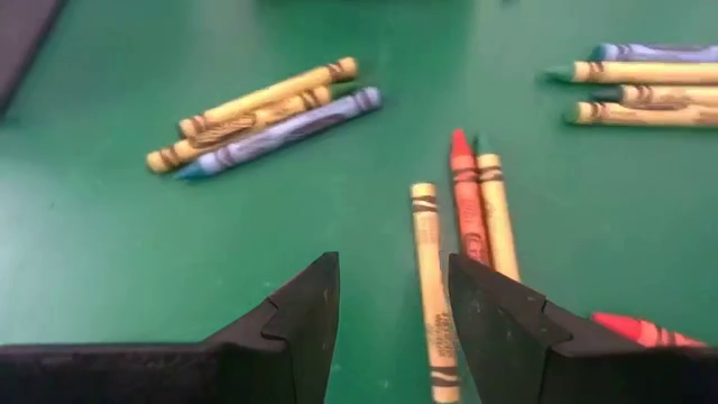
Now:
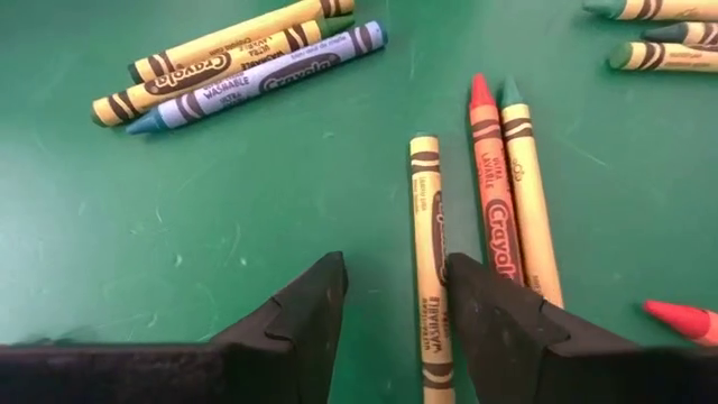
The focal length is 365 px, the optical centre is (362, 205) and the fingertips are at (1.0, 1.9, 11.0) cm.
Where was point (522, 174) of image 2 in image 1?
[493, 211]
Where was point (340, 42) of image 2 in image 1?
[345, 103]
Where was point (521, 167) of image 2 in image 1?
[491, 206]
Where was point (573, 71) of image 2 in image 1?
[535, 125]
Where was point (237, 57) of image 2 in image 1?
[262, 117]
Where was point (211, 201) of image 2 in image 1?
[242, 235]
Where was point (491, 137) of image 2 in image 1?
[468, 181]
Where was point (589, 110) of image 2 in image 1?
[549, 157]
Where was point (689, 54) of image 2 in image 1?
[625, 112]
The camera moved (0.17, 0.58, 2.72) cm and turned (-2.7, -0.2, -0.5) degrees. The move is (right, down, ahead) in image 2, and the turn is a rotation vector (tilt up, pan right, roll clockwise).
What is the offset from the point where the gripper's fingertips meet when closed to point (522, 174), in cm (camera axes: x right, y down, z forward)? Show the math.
Match in image 1: (493, 211)
Lens distortion: small
With the camera's turn undone = (493, 211) rotated by (2.7, 0.2, 0.5) degrees = (494, 195)
Parallax in x = 494 − 522 = -28 px
Pixels from centre = 494 − 362 = 132 px
Depth = (focal length × move right − pixels from centre × move ahead) ÷ parallax = (365 × 0.17 − 132 × 2.72) ÷ (-28) = (62.05 − 359.04) ÷ (-28) = -296.99 ÷ (-28) = 10.6 cm
Right of the camera = (x − centre x) × depth ÷ focal length = (522 − 362) × 10.6 ÷ 365 = 4.6 cm
Down from the camera = (y − centre y) × depth ÷ focal length = (174 − 205) × 10.6 ÷ 365 = -0.9 cm
Offset = (right, down, depth) − fingertips = (4.6, -0.9, 10.6) − (1.0, 1.9, 11.0) = (3.6, -2.8, -0.4) cm
Between the fingers? no
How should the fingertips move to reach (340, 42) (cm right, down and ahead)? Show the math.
Match in image 1: (345, 103)
Lens distortion: small
With the camera's turn undone = (345, 103) rotated by (2.7, 0.2, 0.5) degrees = (347, 84)
Parallax in y = 84 − 42 = 42 px
Pixels from centre = 84 − 205 = -121 px
Depth = (focal length × move down − pixels from centre × move ahead) ÷ parallax = (365 × 0.58 − (-121) × 2.72) ÷ 42 = (211.7 − (-329.12)) ÷ 42 = 540.82 ÷ 42 = 12.9 cm
Right of the camera = (x − centre x) × depth ÷ focal length = (340 − 362) × 12.9 ÷ 365 = -0.8 cm
Down from the camera = (y − centre y) × depth ÷ focal length = (42 − 205) × 12.9 ÷ 365 = -5.8 cm
Offset = (right, down, depth) − fingertips = (-0.8, -5.8, 12.9) − (1.0, 1.9, 11.0) = (-1.8, -7.7, 1.9) cm
Between the fingers? no
